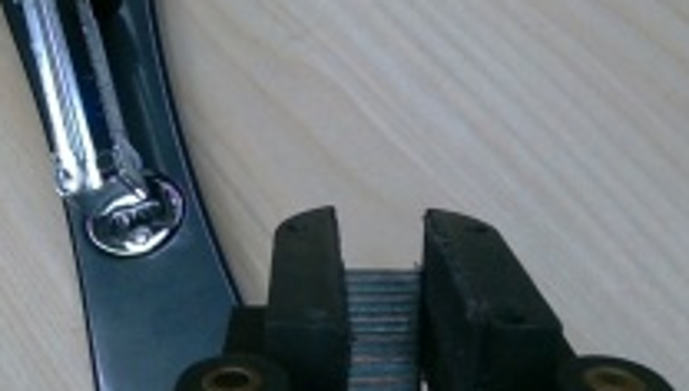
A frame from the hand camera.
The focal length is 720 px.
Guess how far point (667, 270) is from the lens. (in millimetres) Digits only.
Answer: 206
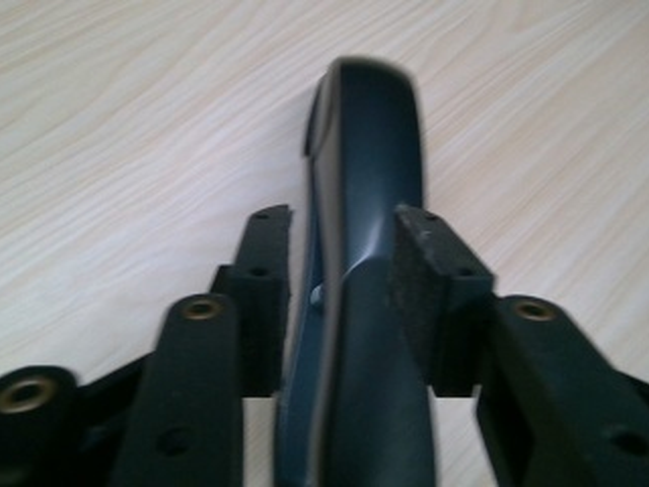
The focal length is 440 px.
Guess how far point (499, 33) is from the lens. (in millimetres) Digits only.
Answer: 316
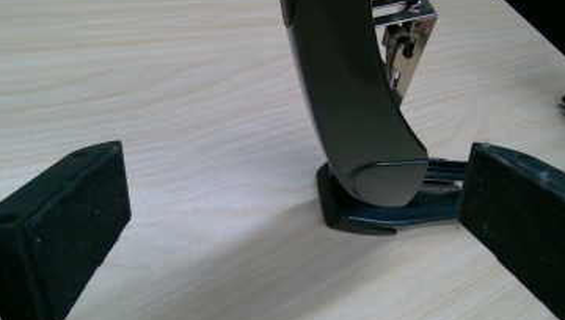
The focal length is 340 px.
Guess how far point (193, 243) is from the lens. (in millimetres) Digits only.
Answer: 192
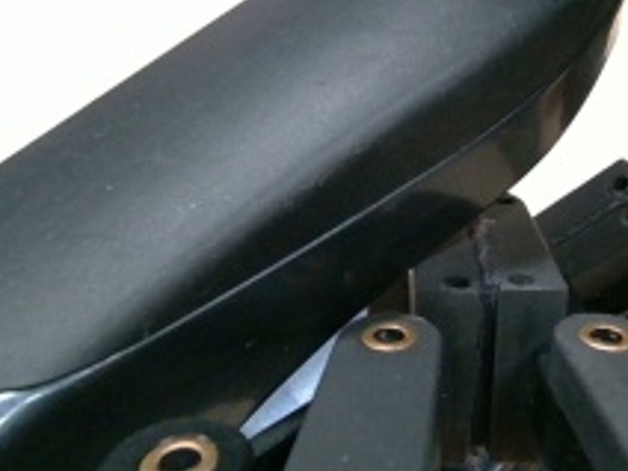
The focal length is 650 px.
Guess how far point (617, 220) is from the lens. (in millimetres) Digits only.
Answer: 99
